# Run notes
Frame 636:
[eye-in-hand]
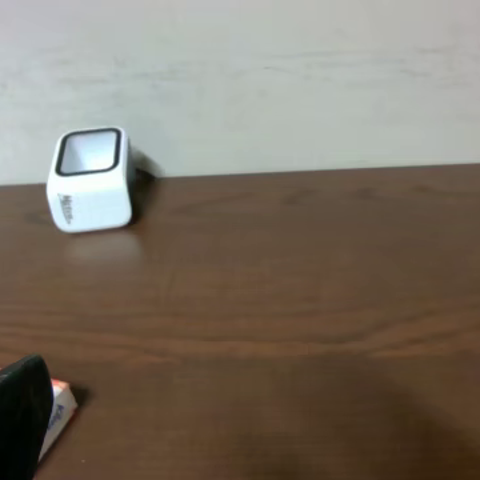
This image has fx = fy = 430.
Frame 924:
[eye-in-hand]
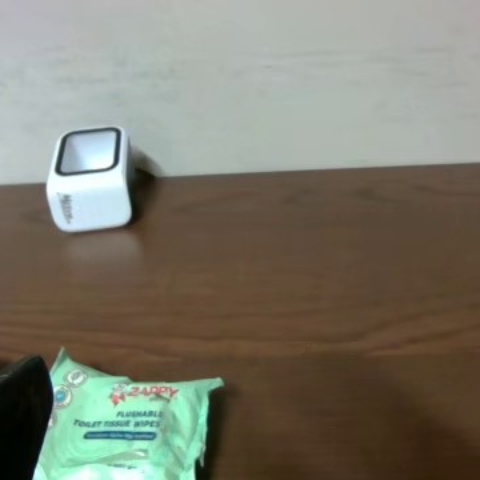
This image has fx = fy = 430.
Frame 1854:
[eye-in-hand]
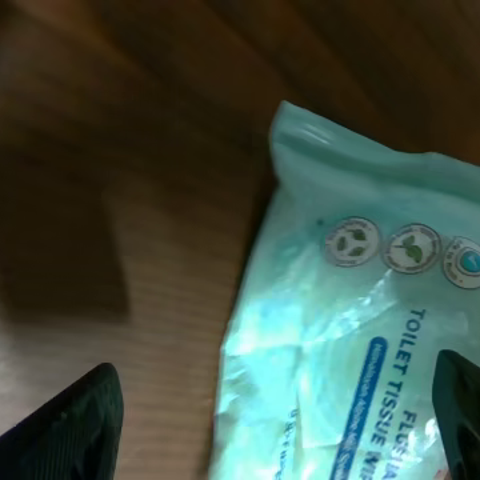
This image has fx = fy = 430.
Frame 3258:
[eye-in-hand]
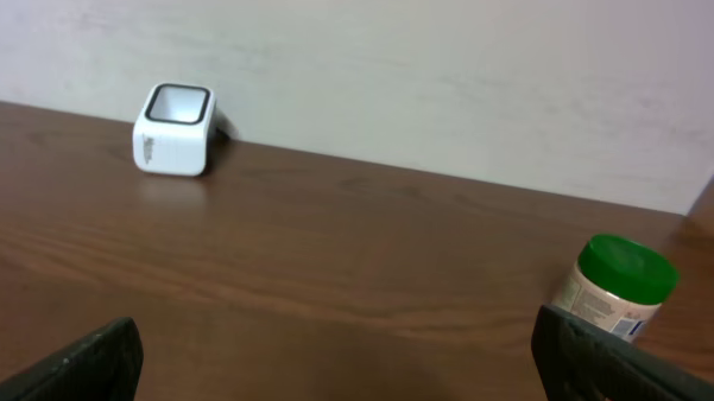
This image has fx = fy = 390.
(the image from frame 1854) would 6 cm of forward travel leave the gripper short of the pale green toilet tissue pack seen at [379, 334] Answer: no
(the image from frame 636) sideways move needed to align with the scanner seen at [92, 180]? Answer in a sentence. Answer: The lateral offset of the scanner seen at [92, 180] from the gripper fingertips is 19.3 cm to the left.
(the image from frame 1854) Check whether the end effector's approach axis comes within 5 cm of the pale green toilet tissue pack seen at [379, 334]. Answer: yes
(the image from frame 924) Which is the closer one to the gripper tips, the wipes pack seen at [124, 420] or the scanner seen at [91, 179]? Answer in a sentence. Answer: Among the wipes pack seen at [124, 420] and the scanner seen at [91, 179], the end effector's fingertips are closer to the wipes pack.
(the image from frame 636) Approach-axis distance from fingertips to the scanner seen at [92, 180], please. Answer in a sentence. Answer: The scanner seen at [92, 180] lies ahead of the gripper tips, along the gripper axis, by 37.8 cm.
